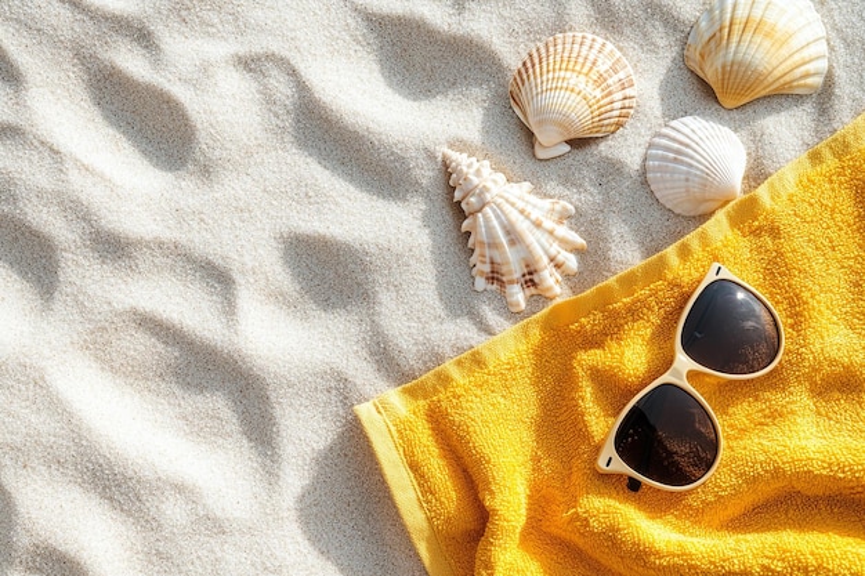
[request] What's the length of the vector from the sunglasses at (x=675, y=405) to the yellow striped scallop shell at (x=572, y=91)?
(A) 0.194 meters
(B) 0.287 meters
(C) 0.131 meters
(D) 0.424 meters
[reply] A
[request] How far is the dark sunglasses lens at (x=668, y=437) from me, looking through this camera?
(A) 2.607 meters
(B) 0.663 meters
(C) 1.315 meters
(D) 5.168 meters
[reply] B
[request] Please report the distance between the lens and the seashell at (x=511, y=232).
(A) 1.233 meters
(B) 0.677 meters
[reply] B
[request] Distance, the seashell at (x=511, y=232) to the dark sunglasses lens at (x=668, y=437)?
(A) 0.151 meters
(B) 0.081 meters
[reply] A
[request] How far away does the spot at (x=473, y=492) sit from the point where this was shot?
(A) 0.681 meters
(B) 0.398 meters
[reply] A
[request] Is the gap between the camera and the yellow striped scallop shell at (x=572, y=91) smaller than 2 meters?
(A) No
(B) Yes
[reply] B
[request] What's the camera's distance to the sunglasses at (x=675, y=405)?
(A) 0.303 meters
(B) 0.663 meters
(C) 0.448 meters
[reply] B
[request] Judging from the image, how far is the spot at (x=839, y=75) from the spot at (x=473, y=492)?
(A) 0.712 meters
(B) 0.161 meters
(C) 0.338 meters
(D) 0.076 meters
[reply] C
